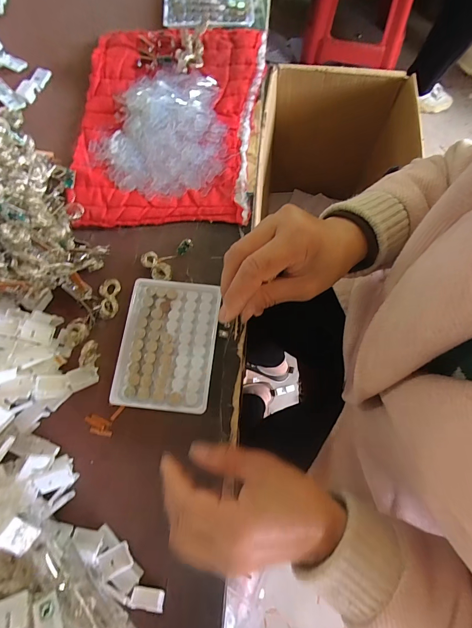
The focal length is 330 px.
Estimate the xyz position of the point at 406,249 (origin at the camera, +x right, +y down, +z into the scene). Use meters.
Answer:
(0.142, -0.054, 0.259)

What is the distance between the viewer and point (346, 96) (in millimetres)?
753

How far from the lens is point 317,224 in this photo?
0.780ft

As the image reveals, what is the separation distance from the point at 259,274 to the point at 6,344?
25.9cm

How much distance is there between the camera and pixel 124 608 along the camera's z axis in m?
0.279

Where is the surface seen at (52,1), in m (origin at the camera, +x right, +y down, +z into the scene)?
(-0.285, -0.490, 0.508)

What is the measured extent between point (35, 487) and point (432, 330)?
0.340 metres

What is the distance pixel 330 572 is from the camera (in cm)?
22.8

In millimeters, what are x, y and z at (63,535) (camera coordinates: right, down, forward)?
(-148, 191, 300)

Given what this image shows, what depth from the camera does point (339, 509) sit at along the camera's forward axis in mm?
251

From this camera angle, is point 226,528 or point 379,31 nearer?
point 226,528

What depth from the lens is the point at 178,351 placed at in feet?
1.115

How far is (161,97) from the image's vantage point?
1.337 ft

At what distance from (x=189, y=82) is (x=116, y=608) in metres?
0.568

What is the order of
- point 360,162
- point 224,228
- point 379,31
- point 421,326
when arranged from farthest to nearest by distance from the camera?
point 379,31 > point 360,162 > point 224,228 > point 421,326

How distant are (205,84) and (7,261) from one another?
32.6 centimetres

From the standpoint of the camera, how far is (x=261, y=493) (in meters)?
0.238

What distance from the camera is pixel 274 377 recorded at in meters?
0.857

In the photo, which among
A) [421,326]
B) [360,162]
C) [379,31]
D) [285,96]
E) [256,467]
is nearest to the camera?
[421,326]

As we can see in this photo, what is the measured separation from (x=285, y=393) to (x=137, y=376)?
0.758 metres

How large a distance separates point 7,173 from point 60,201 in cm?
6.2

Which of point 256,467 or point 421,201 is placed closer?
point 256,467

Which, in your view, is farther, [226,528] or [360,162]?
[360,162]
